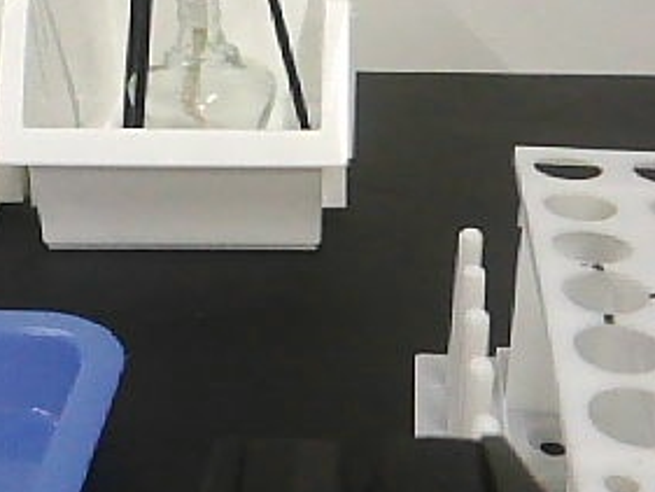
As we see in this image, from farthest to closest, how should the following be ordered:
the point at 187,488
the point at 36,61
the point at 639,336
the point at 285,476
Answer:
the point at 36,61 > the point at 187,488 > the point at 639,336 > the point at 285,476

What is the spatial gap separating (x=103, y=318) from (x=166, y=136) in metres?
0.08

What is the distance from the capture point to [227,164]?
50.0 cm

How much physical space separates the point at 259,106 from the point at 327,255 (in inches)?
4.24

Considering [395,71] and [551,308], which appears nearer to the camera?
[551,308]

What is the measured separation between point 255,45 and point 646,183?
0.943 feet

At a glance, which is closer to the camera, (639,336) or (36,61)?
(639,336)

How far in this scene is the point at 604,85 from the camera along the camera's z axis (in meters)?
0.77

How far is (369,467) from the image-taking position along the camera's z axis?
10.6 cm

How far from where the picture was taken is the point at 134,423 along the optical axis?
42.5 centimetres

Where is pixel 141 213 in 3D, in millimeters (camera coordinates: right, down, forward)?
(-86, -15, 534)

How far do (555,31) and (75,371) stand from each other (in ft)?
1.56

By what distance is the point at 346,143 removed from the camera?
19.73 inches

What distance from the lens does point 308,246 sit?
1.789 feet

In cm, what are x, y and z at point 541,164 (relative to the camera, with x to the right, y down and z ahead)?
(7.5, -2.8, 39.9)

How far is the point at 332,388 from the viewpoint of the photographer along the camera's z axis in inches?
17.54

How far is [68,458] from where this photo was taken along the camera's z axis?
35.3 cm

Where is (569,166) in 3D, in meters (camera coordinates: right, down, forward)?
(0.085, -0.028, 0.399)

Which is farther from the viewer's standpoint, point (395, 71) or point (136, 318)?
point (395, 71)

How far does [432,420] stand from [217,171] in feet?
0.54

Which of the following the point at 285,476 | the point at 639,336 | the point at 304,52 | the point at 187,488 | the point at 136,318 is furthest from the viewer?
the point at 304,52

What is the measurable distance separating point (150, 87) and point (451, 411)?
25.3 cm

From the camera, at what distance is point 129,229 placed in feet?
1.77
